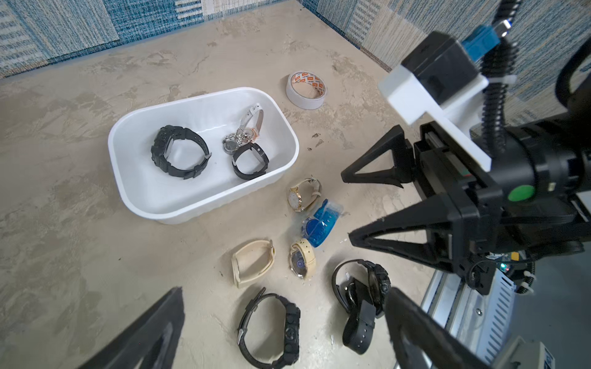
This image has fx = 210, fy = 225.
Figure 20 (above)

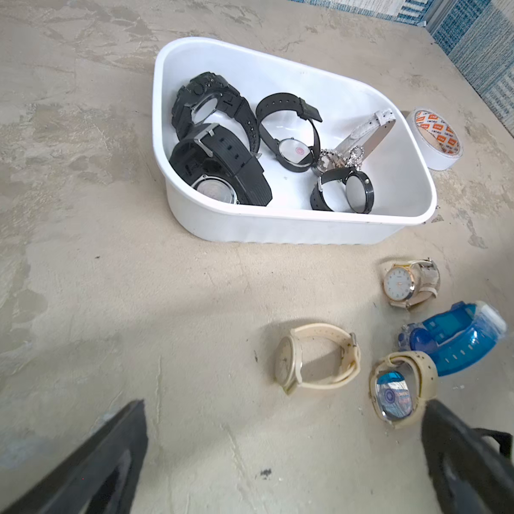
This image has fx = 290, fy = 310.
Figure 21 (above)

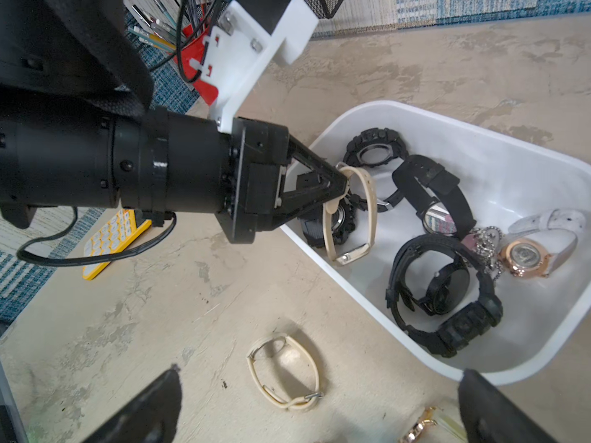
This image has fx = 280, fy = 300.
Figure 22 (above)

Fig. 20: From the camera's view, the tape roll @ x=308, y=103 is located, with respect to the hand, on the right.
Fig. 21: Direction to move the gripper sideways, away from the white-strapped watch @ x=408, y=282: left.
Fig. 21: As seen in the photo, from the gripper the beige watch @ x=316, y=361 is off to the right.
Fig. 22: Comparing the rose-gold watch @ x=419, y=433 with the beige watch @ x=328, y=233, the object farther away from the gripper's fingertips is the beige watch.
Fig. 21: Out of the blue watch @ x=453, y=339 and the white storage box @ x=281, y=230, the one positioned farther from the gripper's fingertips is the blue watch.
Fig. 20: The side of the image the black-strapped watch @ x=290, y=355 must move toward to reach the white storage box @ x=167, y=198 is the left.
